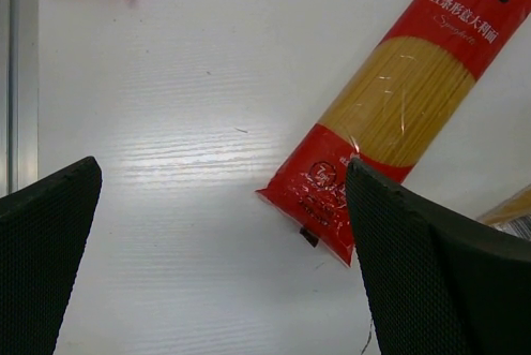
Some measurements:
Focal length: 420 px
the red-ended pack seen at (x=411, y=84) ahead of fingertips along the gripper's axis (centimeters): 15
sideways alignment to the red-ended pack seen at (x=411, y=84) (centimeters; count right as positive): +15
